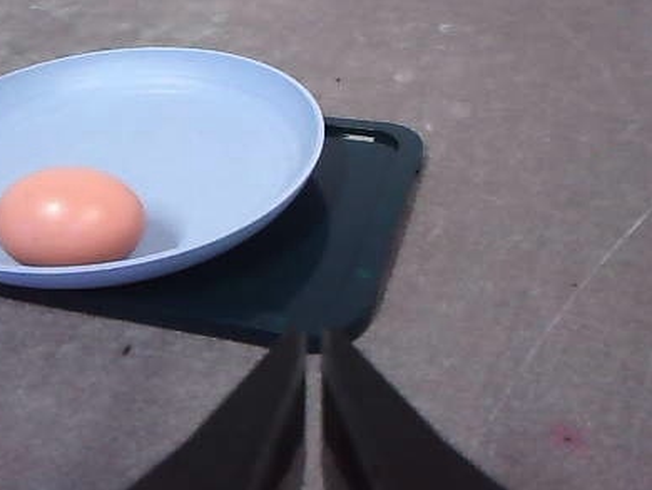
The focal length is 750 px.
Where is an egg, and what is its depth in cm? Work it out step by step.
Location: (59, 216)
Endpoints: (68, 168), (68, 265)
Size in pixels = 265 - 168 = 97 px
True size ≈ 4.0 cm
Depth = focal length * true size / size in pixels = 750 * 4.0 / 97 = 30.9 cm
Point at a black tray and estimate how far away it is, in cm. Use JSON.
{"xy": [308, 275], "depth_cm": 31.1}
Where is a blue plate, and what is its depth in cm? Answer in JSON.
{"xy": [216, 136], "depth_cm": 39.5}
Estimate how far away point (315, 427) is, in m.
0.11
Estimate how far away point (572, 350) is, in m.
0.28
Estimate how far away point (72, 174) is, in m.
0.30
